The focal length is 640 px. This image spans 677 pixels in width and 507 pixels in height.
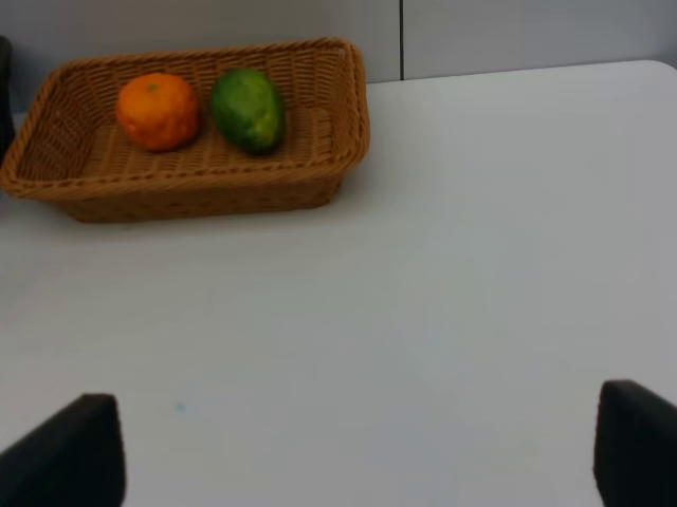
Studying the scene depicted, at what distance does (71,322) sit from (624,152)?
47.2 centimetres

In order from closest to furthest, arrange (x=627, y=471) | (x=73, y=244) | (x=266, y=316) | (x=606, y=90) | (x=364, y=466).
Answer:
1. (x=627, y=471)
2. (x=364, y=466)
3. (x=266, y=316)
4. (x=73, y=244)
5. (x=606, y=90)

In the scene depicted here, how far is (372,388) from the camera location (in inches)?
16.18

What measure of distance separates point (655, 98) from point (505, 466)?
41.4 cm

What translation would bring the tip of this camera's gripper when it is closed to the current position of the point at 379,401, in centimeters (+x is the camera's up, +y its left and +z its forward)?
(-6.1, -2.3, 28.4)

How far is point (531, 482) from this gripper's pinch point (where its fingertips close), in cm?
28.0

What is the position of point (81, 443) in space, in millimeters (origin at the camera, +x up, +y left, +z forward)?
(-30, 40, 102)

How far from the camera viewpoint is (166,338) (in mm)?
455

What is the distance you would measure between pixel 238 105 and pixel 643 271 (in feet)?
1.153

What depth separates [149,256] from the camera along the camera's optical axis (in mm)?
515

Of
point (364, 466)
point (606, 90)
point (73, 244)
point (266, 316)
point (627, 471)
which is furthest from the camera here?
point (606, 90)

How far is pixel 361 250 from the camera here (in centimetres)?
50.0

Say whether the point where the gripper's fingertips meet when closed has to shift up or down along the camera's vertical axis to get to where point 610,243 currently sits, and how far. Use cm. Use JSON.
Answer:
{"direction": "up", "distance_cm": 4.2}

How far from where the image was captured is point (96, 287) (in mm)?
496

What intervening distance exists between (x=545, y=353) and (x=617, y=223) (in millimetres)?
143

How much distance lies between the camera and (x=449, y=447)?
37.9 centimetres

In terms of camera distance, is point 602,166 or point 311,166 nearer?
point 311,166

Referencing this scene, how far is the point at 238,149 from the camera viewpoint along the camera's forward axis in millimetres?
600

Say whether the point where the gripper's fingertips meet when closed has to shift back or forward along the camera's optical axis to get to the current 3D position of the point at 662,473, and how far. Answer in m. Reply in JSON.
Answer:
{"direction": "back", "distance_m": 0.023}

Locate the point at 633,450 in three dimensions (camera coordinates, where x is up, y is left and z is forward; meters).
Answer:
(-0.031, -0.048, 0.105)

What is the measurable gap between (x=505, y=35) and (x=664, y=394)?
388 millimetres

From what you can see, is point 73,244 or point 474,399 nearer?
point 474,399

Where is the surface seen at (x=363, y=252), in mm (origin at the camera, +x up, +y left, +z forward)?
(4, -21, 499)

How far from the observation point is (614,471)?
112 mm

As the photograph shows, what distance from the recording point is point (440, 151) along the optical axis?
0.579 meters

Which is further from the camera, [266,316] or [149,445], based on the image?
[266,316]
